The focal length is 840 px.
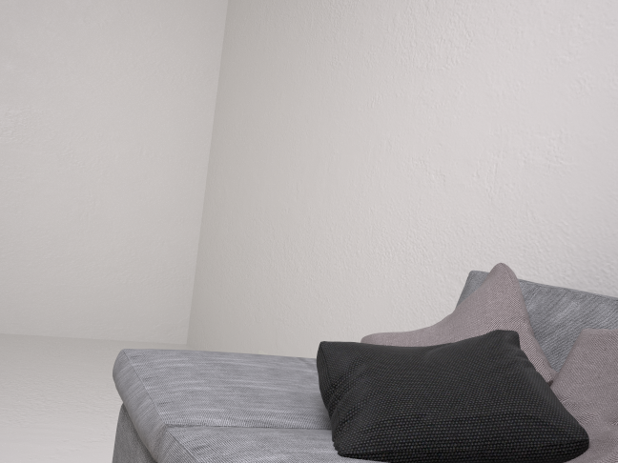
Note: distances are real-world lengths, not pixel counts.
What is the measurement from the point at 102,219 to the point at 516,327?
3703 mm

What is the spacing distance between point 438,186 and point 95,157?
2740 millimetres

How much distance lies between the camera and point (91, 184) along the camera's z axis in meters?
5.00

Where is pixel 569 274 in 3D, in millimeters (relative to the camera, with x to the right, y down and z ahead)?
(690, 115, 2268)

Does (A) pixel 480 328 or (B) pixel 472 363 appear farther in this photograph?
(A) pixel 480 328

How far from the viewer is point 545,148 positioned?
2.41 metres

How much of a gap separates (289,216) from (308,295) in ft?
1.54

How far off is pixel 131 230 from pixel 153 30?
1.22 metres

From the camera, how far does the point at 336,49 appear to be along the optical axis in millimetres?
3750

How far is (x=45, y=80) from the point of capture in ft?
15.9

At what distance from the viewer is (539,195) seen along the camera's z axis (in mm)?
2412

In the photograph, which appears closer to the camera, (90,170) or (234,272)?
(234,272)

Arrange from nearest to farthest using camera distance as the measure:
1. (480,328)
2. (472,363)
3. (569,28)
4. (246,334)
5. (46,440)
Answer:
(472,363) < (480,328) < (569,28) < (46,440) < (246,334)

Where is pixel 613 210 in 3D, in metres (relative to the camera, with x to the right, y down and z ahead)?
(0.76, -0.05, 2.15)

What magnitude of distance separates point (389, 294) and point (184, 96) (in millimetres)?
2588

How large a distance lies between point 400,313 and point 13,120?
9.36 feet

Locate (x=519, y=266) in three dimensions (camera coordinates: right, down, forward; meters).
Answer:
(0.60, 0.10, 2.46)

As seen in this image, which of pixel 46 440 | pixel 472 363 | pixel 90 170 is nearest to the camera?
pixel 472 363

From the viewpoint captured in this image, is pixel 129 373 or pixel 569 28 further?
pixel 569 28

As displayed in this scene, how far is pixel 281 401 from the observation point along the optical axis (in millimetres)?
1690

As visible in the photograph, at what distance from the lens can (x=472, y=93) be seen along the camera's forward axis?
2.76 m

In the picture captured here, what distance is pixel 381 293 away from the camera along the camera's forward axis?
10.4ft

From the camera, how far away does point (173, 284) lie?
5.24m
